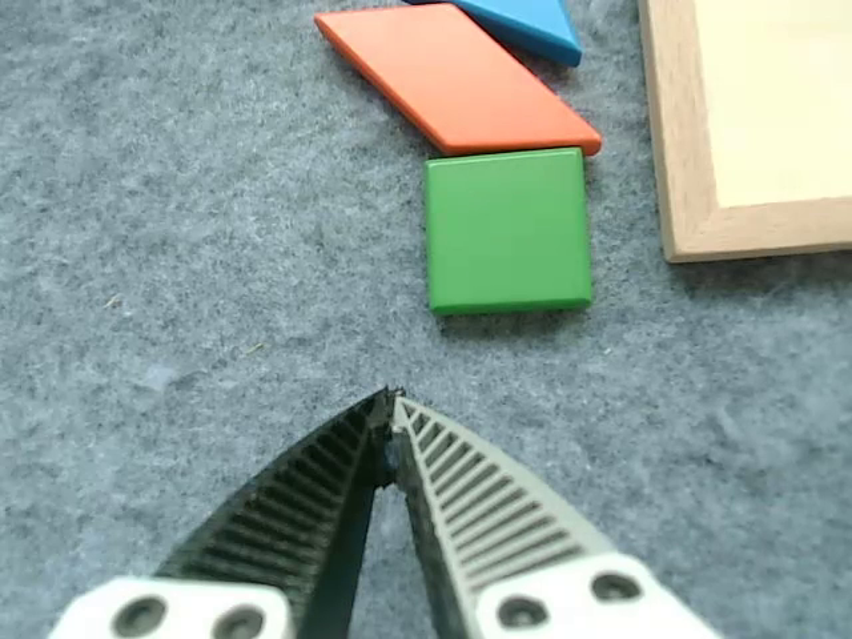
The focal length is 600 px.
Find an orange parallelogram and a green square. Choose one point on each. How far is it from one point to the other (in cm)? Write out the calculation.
Orange parallelogram: at (453, 77), depth: about 13.7 cm
Green square: at (509, 229), depth: about 13.0 cm
Offset across the image: about 3.7 cm
Depth offset = 13.7 - 13.0 = 0.7 cm
Distance = sqrt(offset across the image^2 + depth offset^2) = sqrt(3.7^2 + 0.7^2) = 3.8 cm
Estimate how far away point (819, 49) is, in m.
0.130
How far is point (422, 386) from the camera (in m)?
0.139
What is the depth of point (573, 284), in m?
0.126
